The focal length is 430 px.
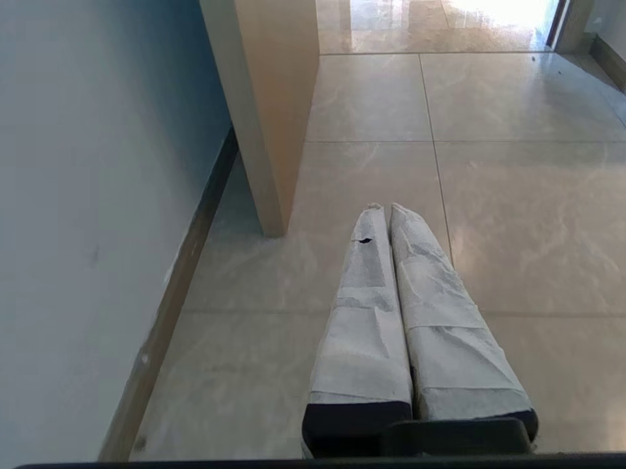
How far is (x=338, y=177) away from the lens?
3.913ft

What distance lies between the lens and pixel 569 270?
903 millimetres

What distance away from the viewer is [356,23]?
6.411 feet

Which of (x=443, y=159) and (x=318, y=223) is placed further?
(x=443, y=159)

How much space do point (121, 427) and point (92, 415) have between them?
0.074 metres

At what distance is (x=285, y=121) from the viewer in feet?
3.380

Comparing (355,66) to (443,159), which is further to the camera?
(355,66)

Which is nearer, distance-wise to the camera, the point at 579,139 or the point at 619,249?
the point at 619,249

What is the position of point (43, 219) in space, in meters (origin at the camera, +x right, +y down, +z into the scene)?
(-0.339, -0.019, 0.569)

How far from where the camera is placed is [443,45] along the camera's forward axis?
173.0cm

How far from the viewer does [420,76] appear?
156.1 cm

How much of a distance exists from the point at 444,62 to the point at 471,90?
0.226 meters

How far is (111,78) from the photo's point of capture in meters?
0.714

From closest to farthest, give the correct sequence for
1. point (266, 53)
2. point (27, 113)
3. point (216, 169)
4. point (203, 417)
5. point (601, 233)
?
point (27, 113) < point (203, 417) < point (266, 53) < point (601, 233) < point (216, 169)

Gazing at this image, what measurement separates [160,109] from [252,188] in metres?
0.237

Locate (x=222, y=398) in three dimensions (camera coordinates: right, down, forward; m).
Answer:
(-0.162, 0.298, 0.784)

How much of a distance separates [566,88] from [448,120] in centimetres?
48.5

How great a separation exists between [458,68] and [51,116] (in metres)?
1.429

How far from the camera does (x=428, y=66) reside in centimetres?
161.5

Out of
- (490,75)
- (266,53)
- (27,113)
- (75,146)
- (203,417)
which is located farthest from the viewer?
(490,75)

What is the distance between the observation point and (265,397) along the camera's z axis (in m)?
0.778

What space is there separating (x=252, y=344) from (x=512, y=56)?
1.506m

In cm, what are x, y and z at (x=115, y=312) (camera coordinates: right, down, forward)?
(-31.8, 12.8, 71.7)
